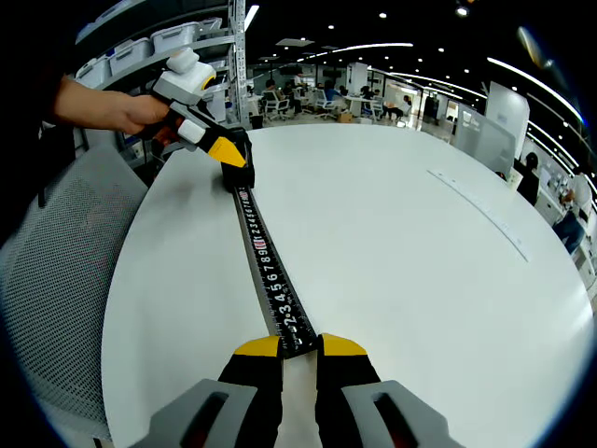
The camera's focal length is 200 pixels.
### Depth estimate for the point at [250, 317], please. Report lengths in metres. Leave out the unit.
0.140

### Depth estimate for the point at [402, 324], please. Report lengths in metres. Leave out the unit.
0.133

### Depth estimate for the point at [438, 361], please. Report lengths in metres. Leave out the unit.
0.105

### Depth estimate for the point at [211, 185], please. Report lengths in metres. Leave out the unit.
0.291

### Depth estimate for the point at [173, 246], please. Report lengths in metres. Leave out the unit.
0.191

